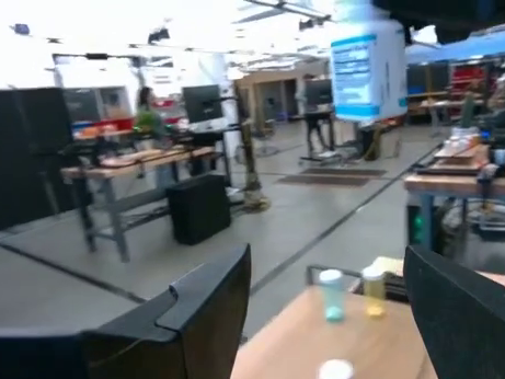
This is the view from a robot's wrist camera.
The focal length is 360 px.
Q1. gripper to the yellowish vial at (374, 274): go left or go right? Reply in plain English.
A1. Right, judging by the image.

Q2. how far is the large white bottle at (369, 61) off the gripper centerline, left or right? Reply in plain English.
A2. About 1.4in to the right, I think.

Q3. would 5.7in of forward travel leave the gripper short of the yellowish vial at (374, 274)
(yes/no)
A3. yes

Q4. What is the distance between the camera and the large white bottle at (369, 61)? Reply in plain English.
A4. Looks like 9.6in.

Q5. Along the gripper frame's vertical axis, how far is the yellowish vial at (374, 274) from where the gripper points? Reply in plain English.
A5. Looks like 7.2in down.

